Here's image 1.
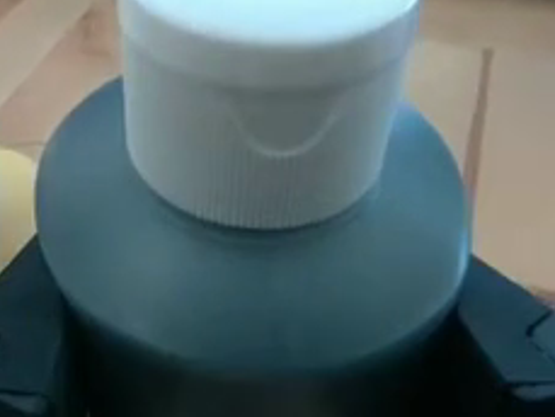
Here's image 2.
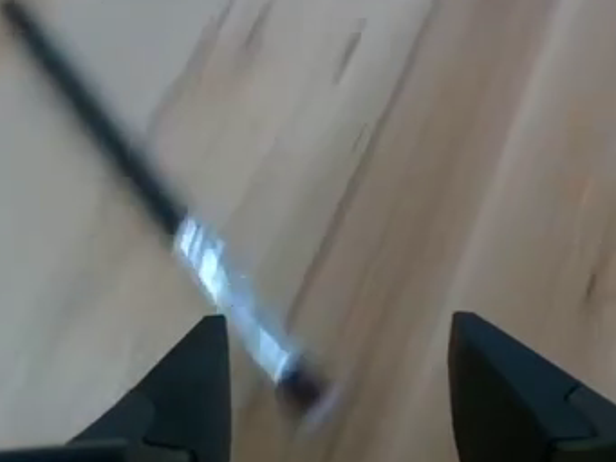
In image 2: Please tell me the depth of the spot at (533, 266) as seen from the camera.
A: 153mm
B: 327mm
A
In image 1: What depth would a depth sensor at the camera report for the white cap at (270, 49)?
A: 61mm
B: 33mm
A
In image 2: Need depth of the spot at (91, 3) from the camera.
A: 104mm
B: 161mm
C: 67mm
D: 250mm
B
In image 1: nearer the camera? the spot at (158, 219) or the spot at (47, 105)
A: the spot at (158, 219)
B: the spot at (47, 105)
A
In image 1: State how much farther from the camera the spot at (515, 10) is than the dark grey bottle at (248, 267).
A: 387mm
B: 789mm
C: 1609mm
A
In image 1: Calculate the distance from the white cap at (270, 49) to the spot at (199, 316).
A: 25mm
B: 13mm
A
